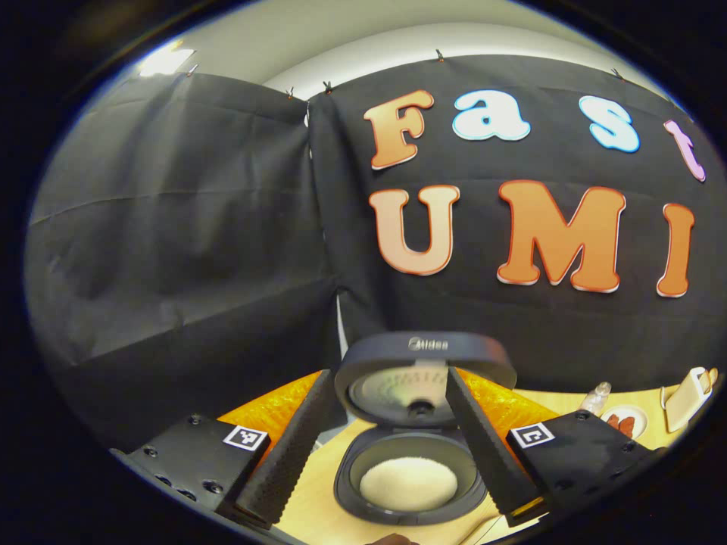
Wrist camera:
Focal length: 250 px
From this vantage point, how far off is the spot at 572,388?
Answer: 46.6 centimetres
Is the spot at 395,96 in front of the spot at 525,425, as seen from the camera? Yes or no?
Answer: No
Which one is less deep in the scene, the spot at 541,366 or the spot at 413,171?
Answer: The spot at 541,366
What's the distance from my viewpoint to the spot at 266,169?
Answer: 81.4 centimetres
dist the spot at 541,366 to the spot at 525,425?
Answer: 73.1 centimetres
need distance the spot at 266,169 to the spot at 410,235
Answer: 62.9 centimetres
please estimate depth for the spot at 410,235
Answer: 80.1 centimetres
